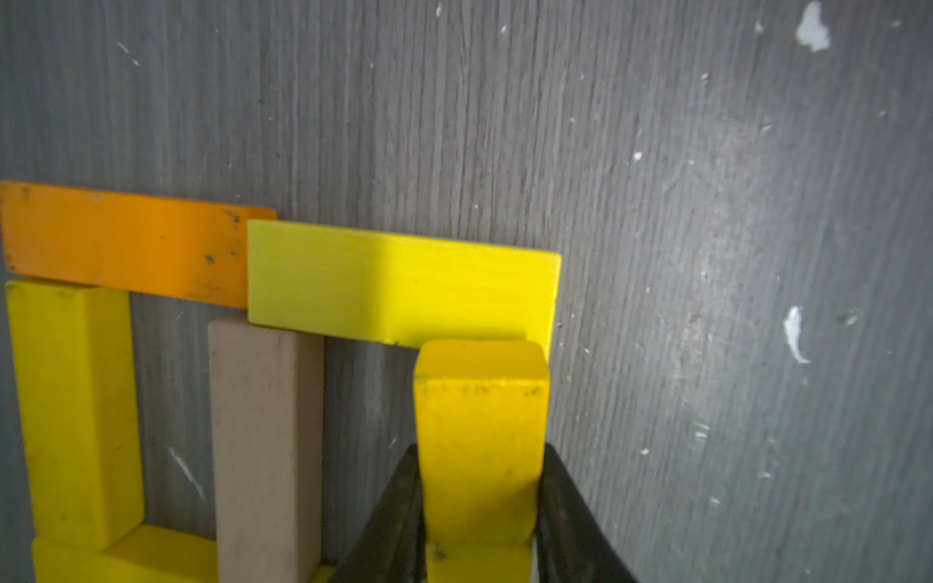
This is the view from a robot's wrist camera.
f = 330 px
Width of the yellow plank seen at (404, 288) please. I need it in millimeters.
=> I'd say 28 millimeters.
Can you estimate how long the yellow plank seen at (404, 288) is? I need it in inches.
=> It's 3.5 inches long.
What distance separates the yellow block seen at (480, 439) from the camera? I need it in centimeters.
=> About 7.5 centimeters.
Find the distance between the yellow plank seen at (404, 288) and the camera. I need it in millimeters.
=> The depth is 89 millimeters.
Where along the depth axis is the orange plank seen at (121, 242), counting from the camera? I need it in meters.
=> About 0.100 meters.
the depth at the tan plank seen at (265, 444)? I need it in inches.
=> Roughly 4.0 inches.
